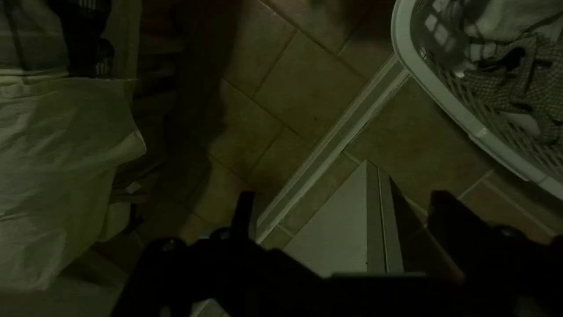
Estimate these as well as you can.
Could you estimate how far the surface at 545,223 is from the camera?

770 mm.

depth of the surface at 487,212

797 mm.

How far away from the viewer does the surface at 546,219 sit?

767 mm.

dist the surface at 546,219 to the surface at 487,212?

127 mm.

